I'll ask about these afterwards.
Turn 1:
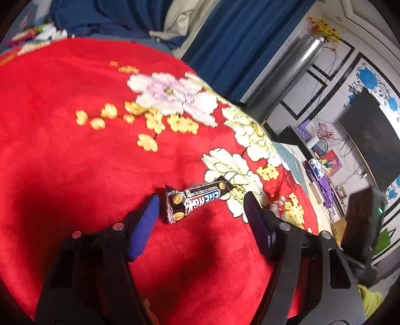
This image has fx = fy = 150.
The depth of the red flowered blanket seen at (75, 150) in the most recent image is 9.4 cm.
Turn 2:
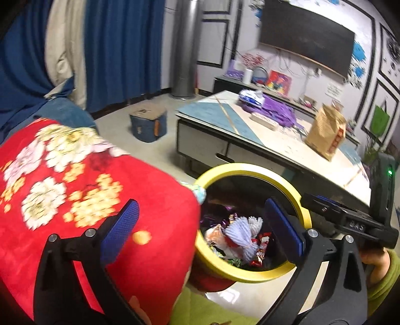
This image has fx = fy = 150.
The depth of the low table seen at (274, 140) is 67.2 cm.
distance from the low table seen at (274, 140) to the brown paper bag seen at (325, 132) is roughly 28.1 cm
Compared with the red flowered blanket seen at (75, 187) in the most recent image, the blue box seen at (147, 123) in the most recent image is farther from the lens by 96.7 cm.
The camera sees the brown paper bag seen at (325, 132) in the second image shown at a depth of 56.5 cm.
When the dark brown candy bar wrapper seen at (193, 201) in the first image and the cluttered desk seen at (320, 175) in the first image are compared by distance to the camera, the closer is the dark brown candy bar wrapper.
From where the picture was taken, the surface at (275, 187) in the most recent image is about 35.2 cm away.
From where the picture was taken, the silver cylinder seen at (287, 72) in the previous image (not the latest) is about 168.7 cm away.
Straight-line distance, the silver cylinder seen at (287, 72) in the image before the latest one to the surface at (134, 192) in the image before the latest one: 240.3 cm.
